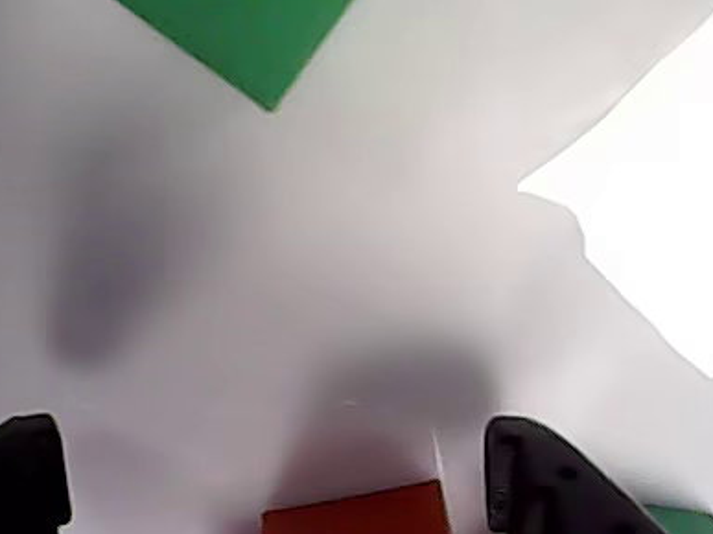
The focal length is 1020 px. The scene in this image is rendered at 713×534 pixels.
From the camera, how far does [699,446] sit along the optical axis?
4.69 inches

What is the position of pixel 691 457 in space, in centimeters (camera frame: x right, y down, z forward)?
(4.2, 2.4, 11.9)

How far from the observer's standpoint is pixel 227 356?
117 millimetres

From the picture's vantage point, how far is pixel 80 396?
4.67 inches

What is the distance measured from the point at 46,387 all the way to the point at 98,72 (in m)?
0.039

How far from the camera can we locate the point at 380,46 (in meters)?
0.109

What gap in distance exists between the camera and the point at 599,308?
0.377ft

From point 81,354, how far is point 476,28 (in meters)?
0.059

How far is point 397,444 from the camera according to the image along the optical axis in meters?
0.119

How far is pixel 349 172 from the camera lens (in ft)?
0.369

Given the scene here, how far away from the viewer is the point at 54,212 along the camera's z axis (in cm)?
11.4

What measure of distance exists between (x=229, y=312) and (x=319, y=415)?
16 mm

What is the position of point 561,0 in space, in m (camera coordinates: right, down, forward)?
(0.022, -0.029, 0.106)

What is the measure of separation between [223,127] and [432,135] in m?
0.023

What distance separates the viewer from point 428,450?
119mm

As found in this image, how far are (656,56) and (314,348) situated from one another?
5.2cm

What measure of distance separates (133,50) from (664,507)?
8.5cm

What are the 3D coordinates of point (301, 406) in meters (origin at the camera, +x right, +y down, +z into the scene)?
(-0.006, 0.016, 0.118)
